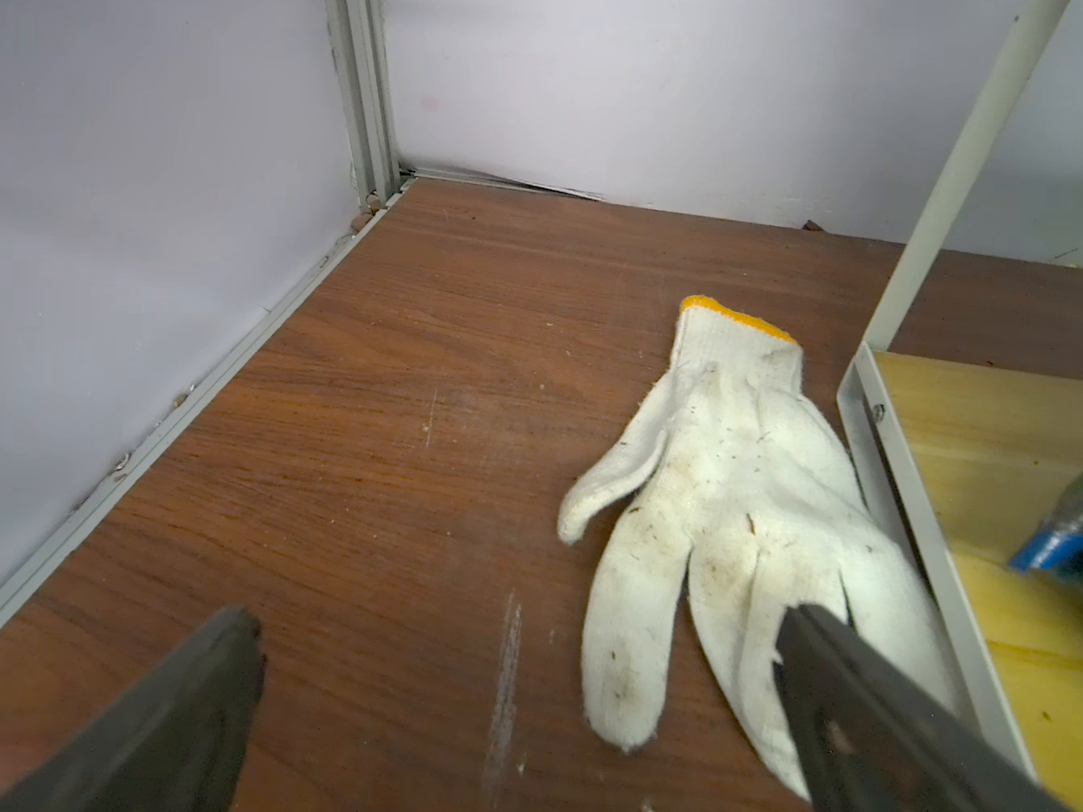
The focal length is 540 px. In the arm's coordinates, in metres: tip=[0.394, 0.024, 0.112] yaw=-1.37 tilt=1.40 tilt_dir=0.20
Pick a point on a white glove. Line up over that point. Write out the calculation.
White glove: pixel (729, 501)
Where the gripper would land: below the image
Gap right in the image ≈ 0.086 m
Gap up in the image ≈ 0.085 m
Image right, in the arm's axes = (cos(yaw), sin(yaw)) = (cos(-1.37), sin(-1.37)) = (0.199, -0.980)
Image up, in the arm's axes = (-sin(yaw), cos(yaw)) = (0.980, 0.199)
Move = gap right * image right + gap up * image up = 0.086 * (0.199, -0.980) + 0.085 * (0.980, 0.199) = (0.100, -0.067) m
Goal = tip + move = (0.394, 0.024) + (0.100, -0.067) = (0.494, -0.043) m
Distance to move = sqrt(0.100^2 + (-0.067)^2) = 0.120 m
Lined up before moving (within 0.02 m)? 0.120 >= 0.02, so no
